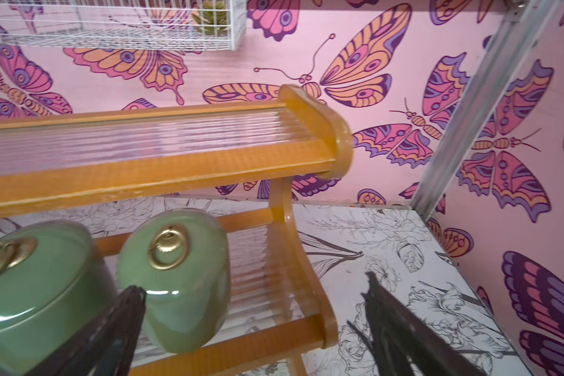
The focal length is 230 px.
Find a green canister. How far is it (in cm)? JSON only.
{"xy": [175, 253], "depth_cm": 14.4}
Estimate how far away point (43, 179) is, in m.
0.115
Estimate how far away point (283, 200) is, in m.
0.244
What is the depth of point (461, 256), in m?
0.457
